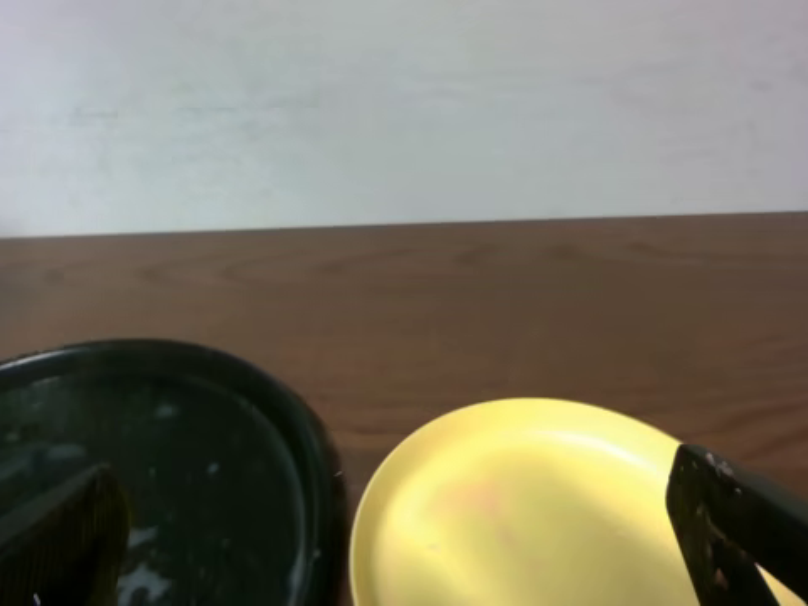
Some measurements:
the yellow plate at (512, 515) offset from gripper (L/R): 65 millimeters to the right.
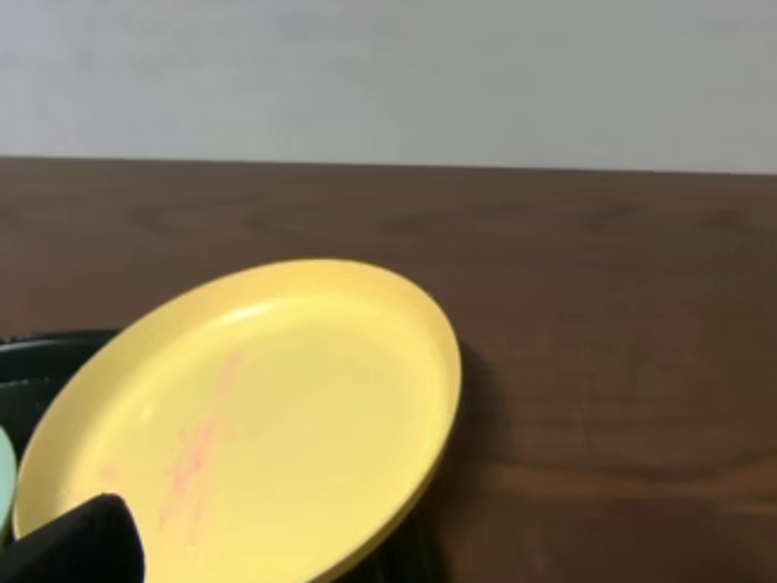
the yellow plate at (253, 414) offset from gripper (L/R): 110 millimeters to the left.
